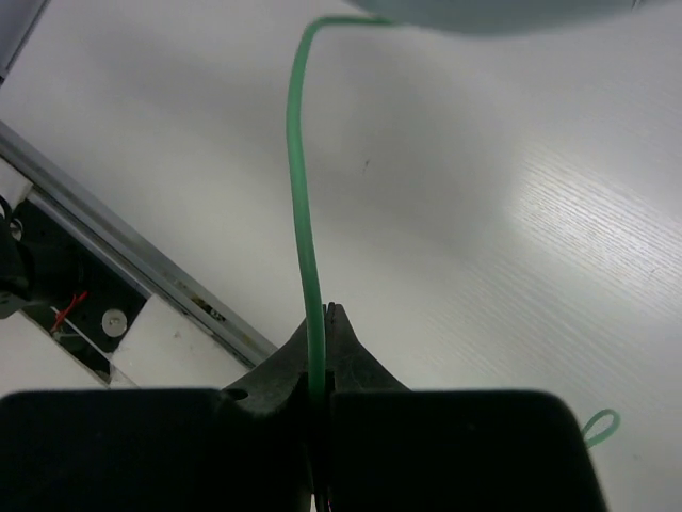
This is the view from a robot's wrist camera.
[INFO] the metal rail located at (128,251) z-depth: 0.441 m.
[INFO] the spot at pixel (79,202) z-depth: 0.459 m.
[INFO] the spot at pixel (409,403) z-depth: 0.033 m.
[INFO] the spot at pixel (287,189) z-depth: 0.402 m.
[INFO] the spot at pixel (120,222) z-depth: 0.444 m.
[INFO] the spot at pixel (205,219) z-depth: 0.421 m.
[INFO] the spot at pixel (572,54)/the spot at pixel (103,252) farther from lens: The spot at pixel (103,252).
